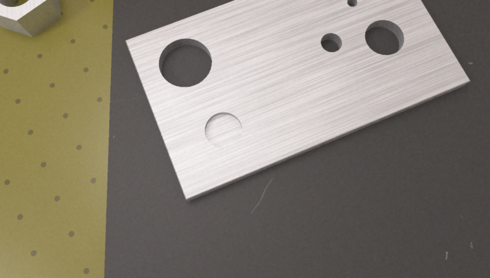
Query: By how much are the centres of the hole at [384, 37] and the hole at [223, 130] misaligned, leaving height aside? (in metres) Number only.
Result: 0.12
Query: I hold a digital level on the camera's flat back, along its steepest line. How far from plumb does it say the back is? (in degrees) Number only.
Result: 75
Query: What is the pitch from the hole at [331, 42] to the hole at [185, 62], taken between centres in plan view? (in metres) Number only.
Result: 0.09
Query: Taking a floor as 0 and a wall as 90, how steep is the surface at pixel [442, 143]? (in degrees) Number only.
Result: 0
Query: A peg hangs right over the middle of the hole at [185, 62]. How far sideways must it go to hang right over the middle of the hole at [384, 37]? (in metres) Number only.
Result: 0.13
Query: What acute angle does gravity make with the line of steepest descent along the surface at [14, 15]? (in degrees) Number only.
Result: 90
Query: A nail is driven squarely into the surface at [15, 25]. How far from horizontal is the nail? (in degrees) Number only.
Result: 0
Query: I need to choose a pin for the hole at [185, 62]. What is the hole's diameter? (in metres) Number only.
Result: 0.03
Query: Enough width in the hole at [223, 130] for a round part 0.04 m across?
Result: no
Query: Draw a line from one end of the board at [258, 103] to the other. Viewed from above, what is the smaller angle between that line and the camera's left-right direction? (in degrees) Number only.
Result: 23
